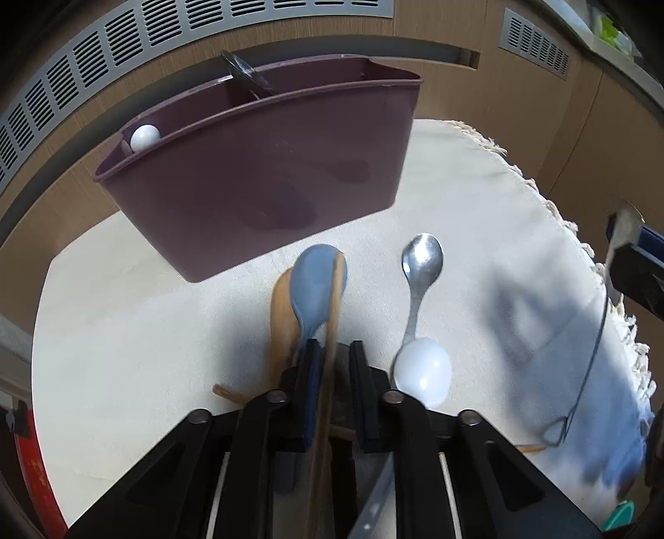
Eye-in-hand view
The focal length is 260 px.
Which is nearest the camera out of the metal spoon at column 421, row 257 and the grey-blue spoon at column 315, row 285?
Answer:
Pretty sure it's the grey-blue spoon.
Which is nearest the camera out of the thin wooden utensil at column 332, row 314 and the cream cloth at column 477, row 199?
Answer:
Pretty sure it's the thin wooden utensil.
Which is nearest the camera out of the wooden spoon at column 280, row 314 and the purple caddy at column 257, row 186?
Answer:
Pretty sure it's the purple caddy.
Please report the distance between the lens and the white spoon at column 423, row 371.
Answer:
Maybe 13.1 centimetres.
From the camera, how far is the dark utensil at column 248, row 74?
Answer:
The dark utensil at column 248, row 74 sits about 11.0 centimetres away.
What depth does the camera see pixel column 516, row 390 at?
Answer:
Maybe 11.9 centimetres.
